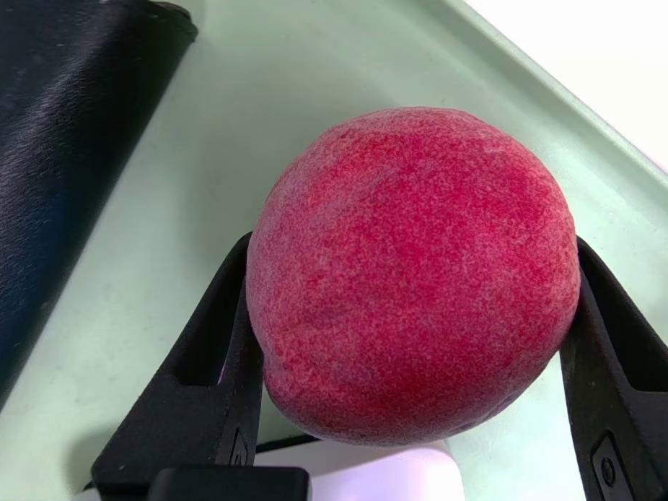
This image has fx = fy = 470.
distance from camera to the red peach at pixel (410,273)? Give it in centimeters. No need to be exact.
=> Depth: 8 centimeters.
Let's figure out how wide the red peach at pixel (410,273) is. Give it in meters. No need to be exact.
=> Approximately 0.06 meters.
